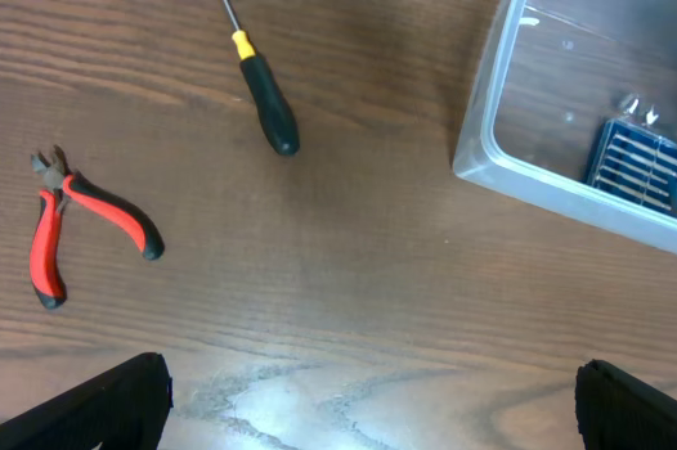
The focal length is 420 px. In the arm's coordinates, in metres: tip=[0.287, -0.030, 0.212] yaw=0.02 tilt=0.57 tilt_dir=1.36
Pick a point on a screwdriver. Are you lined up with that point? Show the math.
Screwdriver: pixel (276, 116)
Where the gripper would land: (329, 305)
Error right in the picture ≈ -0.043 m
Error up in the picture ≈ 0.138 m
Picture right, in the arm's axes = (cos(yaw), sin(yaw)) = (cos(0.02), sin(0.02)) = (1.000, 0.020)
Picture up, in the arm's axes = (-sin(yaw), cos(yaw)) = (-0.020, 1.000)
Move = error right × picture right + error up × picture up = -0.043 × (1.000, 0.020) + 0.138 × (-0.020, 1.000) = (-0.046, 0.137) m
New position = tip + move = (0.287, -0.030) + (-0.046, 0.137) = (0.241, 0.107) m
Length of the move = √((-0.046)² + 0.137²) = 0.145 m
Lined up (within 0.02 m)? 0.145 ≥ 0.02, so no
